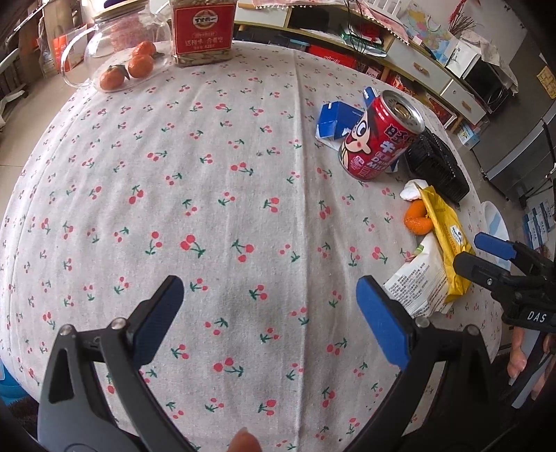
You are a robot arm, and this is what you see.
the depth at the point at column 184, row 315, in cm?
12.2

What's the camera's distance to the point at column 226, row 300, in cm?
13.1

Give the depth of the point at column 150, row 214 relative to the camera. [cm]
14.5

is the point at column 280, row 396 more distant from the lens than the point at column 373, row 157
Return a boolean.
false

